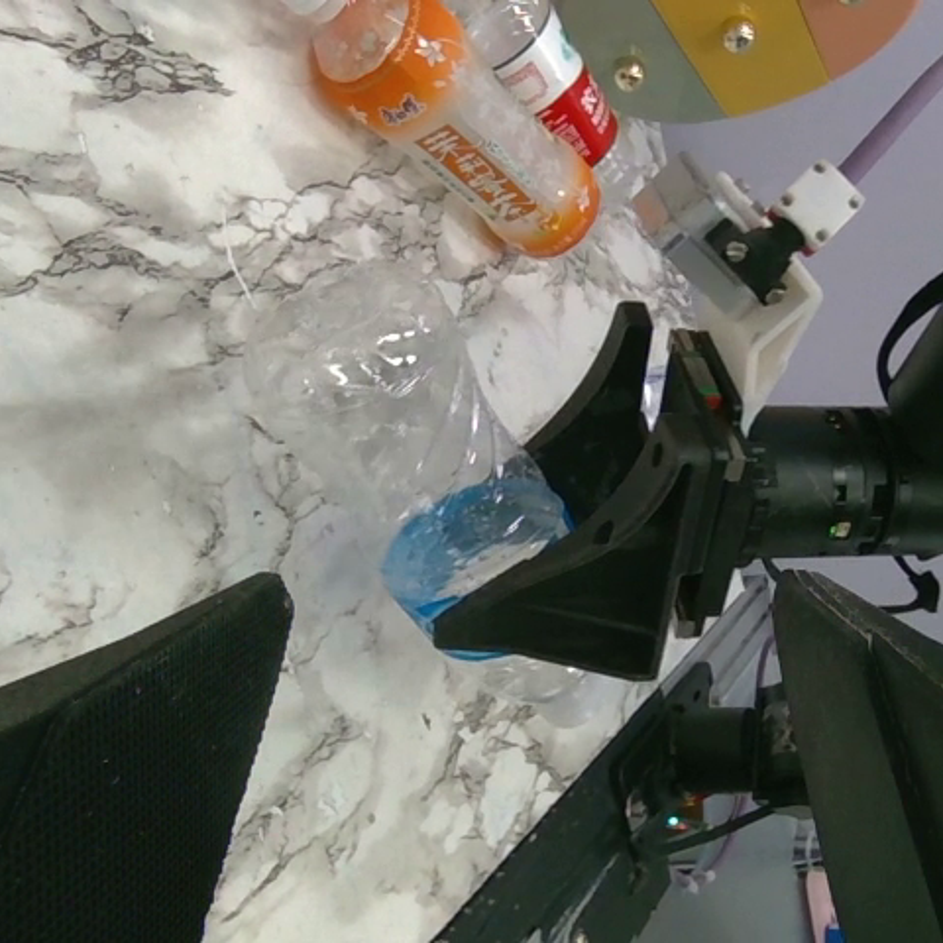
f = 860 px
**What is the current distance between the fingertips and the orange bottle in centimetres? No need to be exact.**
30 centimeters.

